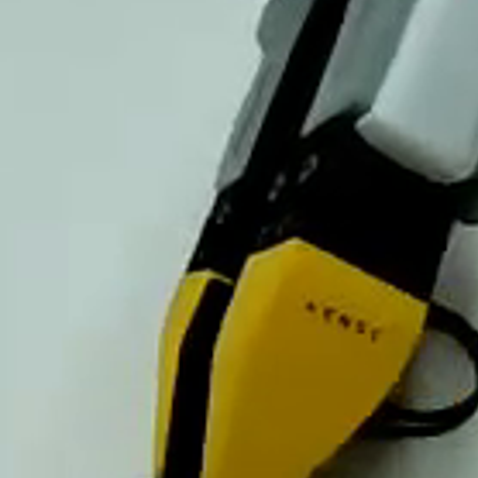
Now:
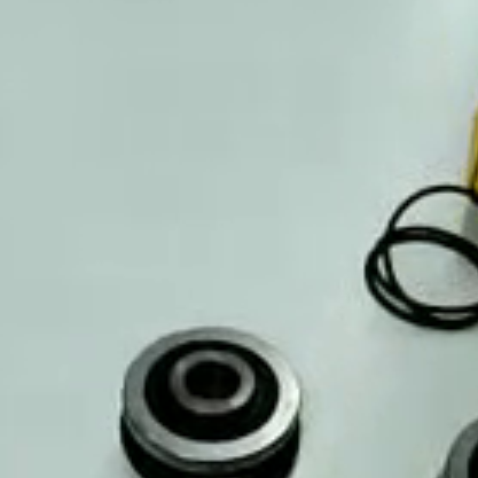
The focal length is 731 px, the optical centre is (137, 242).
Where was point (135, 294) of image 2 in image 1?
[46, 434]
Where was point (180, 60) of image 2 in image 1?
[82, 90]
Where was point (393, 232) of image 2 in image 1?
hidden
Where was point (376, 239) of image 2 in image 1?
hidden
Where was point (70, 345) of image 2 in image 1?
out of view
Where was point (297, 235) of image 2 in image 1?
hidden
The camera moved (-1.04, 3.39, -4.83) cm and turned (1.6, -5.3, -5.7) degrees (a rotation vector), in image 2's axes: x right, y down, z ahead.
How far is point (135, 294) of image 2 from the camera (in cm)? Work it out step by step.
Match in image 1: (46, 434)
Lens distortion: too large to triangulate
Depth ≈ 21.9 cm
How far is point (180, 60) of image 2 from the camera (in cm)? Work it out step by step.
Match in image 1: (82, 90)
Lens distortion: too large to triangulate
Depth ≈ 35.3 cm
